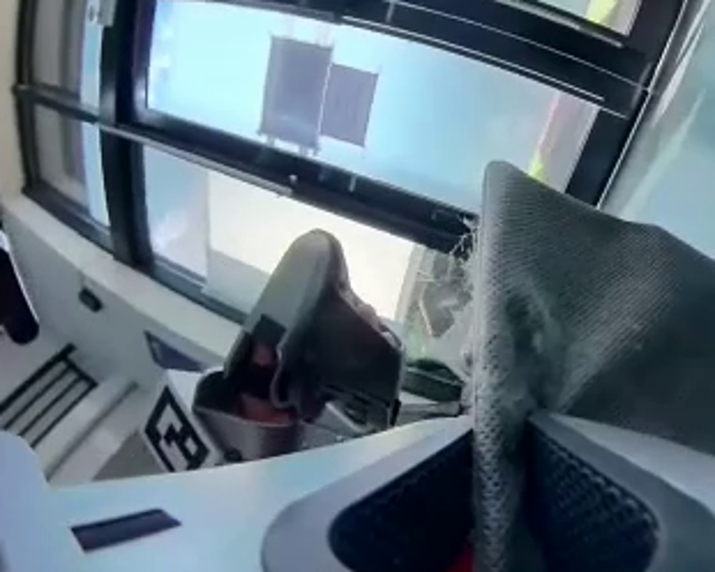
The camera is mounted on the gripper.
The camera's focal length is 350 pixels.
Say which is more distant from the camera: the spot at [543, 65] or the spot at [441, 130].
the spot at [441, 130]
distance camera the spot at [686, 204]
20.1 in
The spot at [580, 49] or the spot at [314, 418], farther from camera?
the spot at [580, 49]
